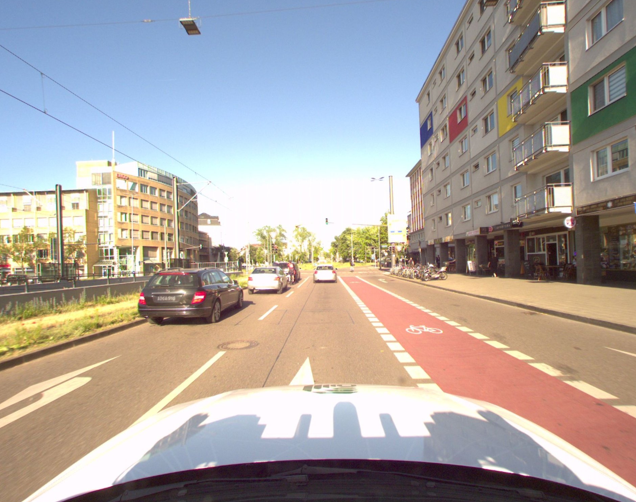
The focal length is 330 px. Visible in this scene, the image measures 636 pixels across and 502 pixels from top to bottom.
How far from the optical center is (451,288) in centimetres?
1668

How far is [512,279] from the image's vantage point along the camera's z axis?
19.3m

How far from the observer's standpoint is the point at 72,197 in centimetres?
7529

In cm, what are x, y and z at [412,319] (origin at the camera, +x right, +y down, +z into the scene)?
(255, 181, 863)

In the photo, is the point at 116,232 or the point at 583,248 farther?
the point at 116,232

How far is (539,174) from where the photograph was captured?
59.8 ft

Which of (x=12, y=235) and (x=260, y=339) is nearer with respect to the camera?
(x=260, y=339)

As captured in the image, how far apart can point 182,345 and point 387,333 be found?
415 cm

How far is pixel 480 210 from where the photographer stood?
2451cm

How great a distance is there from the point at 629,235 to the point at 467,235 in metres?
11.9

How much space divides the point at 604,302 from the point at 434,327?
6218mm

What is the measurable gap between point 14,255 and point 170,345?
282 ft

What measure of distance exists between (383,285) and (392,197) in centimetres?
2057

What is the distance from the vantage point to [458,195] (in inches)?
1129

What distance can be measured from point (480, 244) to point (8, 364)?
26922mm

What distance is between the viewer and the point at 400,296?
47.2ft

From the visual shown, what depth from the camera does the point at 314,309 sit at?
10.6 meters

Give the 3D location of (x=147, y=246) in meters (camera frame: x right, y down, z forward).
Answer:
(-38.94, -0.97, 76.03)

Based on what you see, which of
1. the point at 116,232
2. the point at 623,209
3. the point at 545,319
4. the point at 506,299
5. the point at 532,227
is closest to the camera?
the point at 545,319

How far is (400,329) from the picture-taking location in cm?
725

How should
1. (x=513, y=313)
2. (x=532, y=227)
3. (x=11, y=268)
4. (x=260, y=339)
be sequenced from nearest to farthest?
(x=260, y=339) < (x=513, y=313) < (x=532, y=227) < (x=11, y=268)

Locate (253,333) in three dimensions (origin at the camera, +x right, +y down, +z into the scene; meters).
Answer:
(-1.39, 1.79, 7.15)
